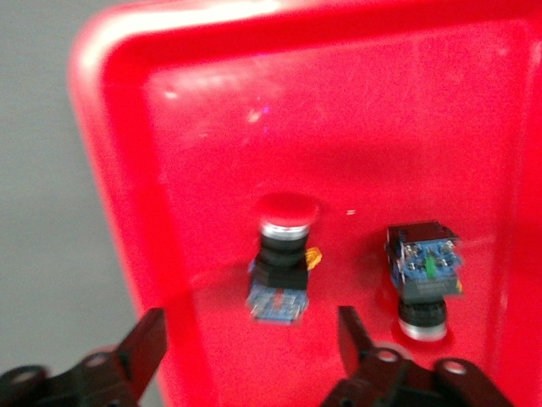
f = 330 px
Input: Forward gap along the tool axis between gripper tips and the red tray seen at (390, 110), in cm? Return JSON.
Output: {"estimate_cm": 3.3}
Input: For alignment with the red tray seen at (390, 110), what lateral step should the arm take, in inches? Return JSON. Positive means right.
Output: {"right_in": 3.0}
